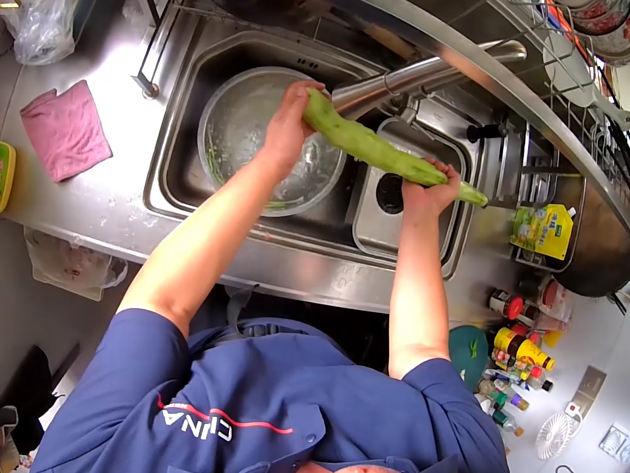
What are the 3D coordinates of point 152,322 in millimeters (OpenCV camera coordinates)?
(-156, 89, 272)

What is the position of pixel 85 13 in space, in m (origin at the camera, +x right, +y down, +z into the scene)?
(-0.407, -0.411, 0.349)

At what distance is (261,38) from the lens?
546 millimetres

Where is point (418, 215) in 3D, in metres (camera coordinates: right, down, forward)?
(0.176, -0.032, 0.511)

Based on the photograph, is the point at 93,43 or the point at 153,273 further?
the point at 93,43

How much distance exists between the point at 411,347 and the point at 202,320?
1.506 ft

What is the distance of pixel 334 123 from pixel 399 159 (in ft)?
0.466

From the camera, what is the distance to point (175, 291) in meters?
0.334

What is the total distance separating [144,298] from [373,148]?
38.1cm

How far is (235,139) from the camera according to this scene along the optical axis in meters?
0.653

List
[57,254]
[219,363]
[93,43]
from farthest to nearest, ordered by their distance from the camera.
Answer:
1. [57,254]
2. [93,43]
3. [219,363]

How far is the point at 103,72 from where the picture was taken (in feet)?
1.464

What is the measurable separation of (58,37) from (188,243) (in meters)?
0.424

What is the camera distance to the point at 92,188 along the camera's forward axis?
1.552 ft

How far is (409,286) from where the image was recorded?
475 mm

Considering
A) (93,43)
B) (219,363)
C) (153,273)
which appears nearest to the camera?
(219,363)

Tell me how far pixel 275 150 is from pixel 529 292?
0.891 metres

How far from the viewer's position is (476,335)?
0.828 m

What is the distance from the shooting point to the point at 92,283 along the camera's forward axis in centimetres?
63.7

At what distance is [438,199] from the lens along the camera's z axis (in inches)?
20.22

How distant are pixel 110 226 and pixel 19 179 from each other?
0.781 feet

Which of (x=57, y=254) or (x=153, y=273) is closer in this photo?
(x=153, y=273)

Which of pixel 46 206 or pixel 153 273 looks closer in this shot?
pixel 153 273
